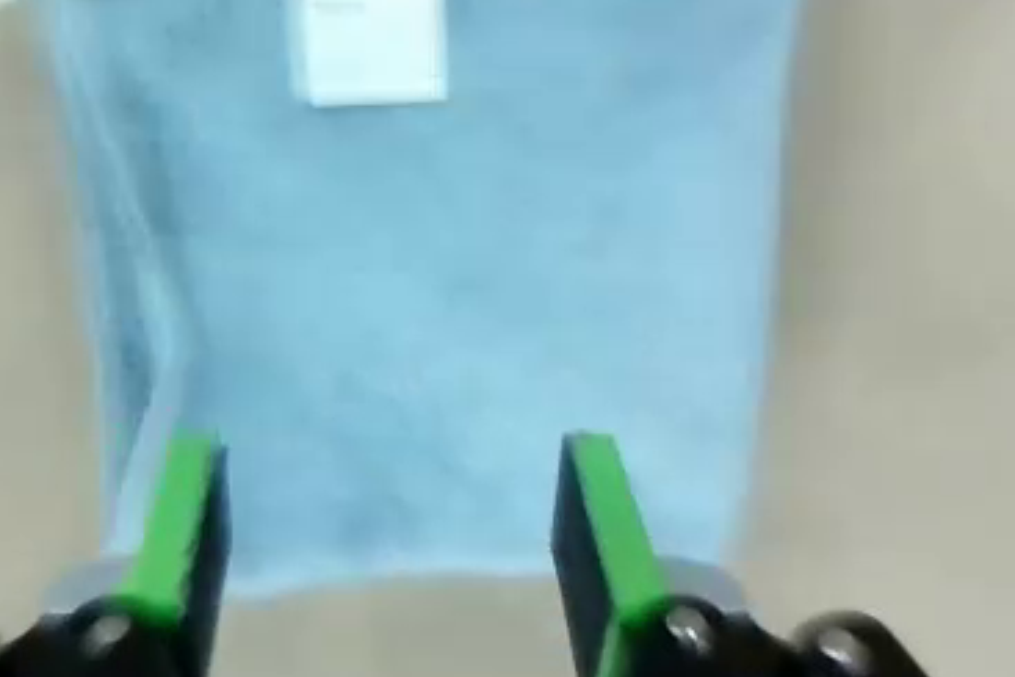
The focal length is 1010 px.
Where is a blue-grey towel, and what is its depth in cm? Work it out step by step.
Position in the image: (385, 297)
Edges: (81, 234), (779, 181)
Apparent size = √((779 − 81)² + (234 − 181)²) = 700 px
Real size ≈ 17.0 cm
Distance = focal length × real size ÷ apparent size = 1010 × 17.0 ÷ 700 = 24.5 cm
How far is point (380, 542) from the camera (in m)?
0.26
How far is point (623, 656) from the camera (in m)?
0.09
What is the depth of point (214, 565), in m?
0.13
